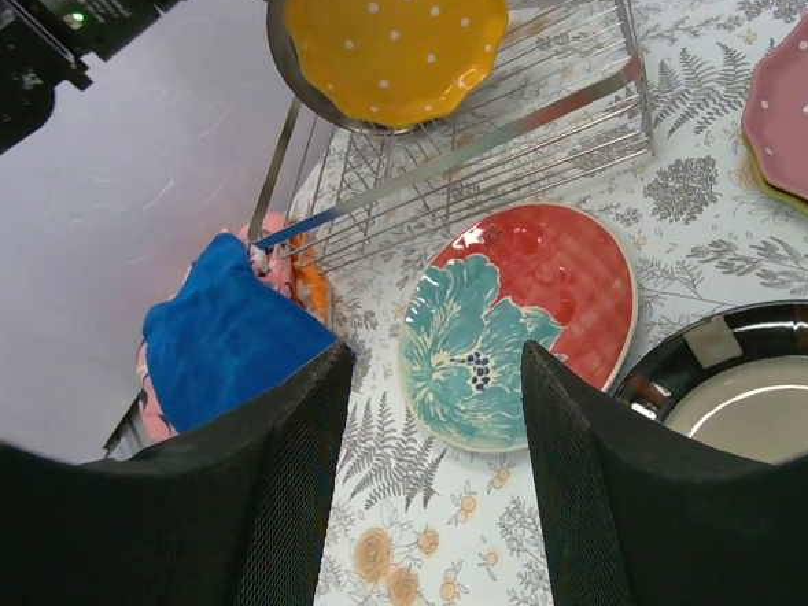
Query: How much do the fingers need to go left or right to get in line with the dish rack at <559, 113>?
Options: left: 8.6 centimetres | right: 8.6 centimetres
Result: right: 8.6 centimetres
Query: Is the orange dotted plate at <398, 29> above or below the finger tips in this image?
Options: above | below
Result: above
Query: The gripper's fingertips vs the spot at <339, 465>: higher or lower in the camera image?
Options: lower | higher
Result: higher
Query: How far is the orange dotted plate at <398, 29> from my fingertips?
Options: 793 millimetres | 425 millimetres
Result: 425 millimetres
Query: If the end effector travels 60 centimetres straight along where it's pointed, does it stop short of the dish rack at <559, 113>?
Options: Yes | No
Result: No
